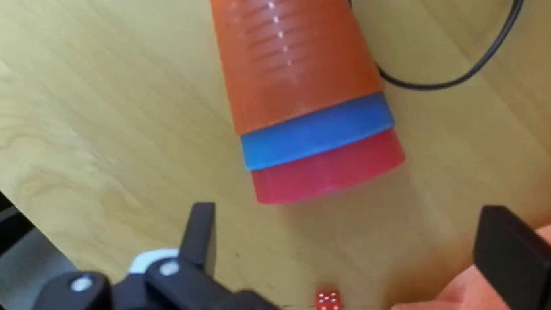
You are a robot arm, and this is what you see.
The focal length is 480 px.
Can you tell if the point at (287, 147) is closer to the camera than the wooden table seen at (112, 51)?
Options: Yes | No
=> Yes
Where along the depth axis is the point at (151, 118), counting from the camera?
Options: 17 centimeters | 29 centimeters
=> 29 centimeters
The point at (498, 238) is it farther from camera than the point at (205, 192)?
Options: No | Yes
=> No
In terms of distance from the camera, does the point at (334, 21) exceed the point at (159, 169)?
Options: Yes | No
=> No
Estimate the distance between the camera and the point at (542, 215).
Options: 28 centimeters | 118 centimeters | 13 centimeters | 57 centimeters
=> 28 centimeters
